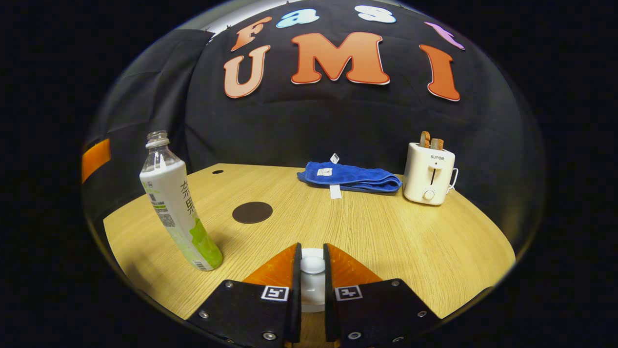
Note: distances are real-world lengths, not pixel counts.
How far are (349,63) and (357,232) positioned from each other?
0.610 meters

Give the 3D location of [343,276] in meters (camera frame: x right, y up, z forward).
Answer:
(0.024, -0.082, 0.085)

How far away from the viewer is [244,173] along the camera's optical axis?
0.637m

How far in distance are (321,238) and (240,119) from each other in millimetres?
691

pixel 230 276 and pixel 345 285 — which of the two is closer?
pixel 345 285

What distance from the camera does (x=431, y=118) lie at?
15.64 inches

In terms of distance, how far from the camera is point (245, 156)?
741 millimetres

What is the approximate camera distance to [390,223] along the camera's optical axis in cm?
27.7

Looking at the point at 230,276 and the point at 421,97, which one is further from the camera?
the point at 421,97

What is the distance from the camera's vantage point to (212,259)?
155mm

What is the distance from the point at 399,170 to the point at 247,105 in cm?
73.7

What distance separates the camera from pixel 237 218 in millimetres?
306

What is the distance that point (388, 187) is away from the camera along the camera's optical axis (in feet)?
1.355

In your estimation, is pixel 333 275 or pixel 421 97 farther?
pixel 421 97

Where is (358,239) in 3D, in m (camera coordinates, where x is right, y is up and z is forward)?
(0.087, -0.130, 0.242)

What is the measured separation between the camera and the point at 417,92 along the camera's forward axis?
0.376 metres

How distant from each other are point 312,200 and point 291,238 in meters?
0.163
